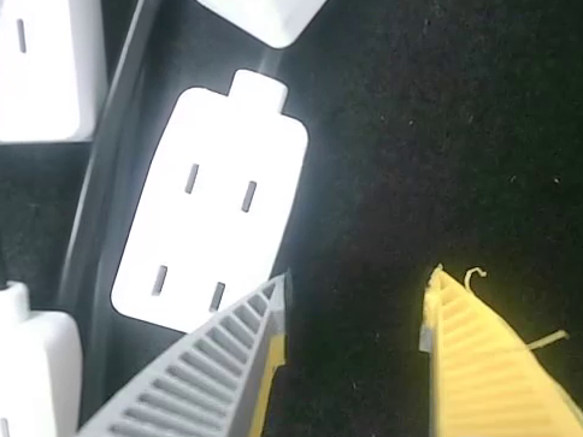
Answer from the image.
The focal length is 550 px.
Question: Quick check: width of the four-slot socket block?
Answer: around 28mm

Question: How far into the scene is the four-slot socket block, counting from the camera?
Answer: around 109mm

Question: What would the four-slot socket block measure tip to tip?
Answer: around 55mm

